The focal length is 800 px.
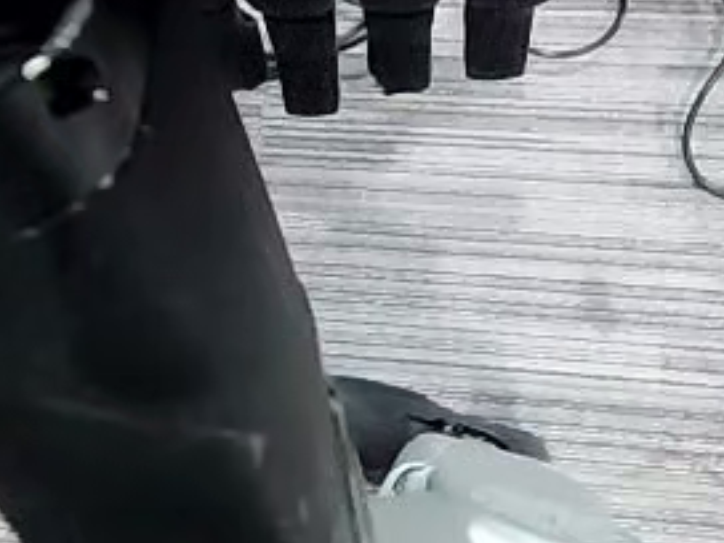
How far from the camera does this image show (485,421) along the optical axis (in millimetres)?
639

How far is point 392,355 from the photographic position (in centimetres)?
64.9

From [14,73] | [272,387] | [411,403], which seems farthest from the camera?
[411,403]

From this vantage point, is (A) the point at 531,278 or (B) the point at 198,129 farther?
(A) the point at 531,278

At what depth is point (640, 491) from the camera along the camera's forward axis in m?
0.629

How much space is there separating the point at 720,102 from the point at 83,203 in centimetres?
67.5

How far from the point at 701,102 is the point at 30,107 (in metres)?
0.674

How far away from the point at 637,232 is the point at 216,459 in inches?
23.80

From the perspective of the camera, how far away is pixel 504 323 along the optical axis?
64.6 centimetres

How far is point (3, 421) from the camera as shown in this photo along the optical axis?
0.078 meters

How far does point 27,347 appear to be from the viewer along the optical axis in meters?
0.072

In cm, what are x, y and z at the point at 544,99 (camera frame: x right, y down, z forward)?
(15.0, -14.3, 66.2)

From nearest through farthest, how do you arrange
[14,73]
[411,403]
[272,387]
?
[14,73] < [272,387] < [411,403]

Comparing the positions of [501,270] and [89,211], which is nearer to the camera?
[89,211]

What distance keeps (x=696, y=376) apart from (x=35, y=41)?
640 mm

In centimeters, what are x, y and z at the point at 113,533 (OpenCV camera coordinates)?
(-2.7, 2.8, 9.2)

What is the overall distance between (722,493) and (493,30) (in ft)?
1.908

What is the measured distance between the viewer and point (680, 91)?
0.654m

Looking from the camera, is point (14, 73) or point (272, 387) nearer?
point (14, 73)

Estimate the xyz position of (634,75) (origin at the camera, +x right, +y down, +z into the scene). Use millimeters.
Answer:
(223, -161, 659)

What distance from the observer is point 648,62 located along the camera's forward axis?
2.160 feet

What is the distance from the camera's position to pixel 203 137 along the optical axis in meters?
0.074

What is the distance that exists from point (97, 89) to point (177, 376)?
30 millimetres
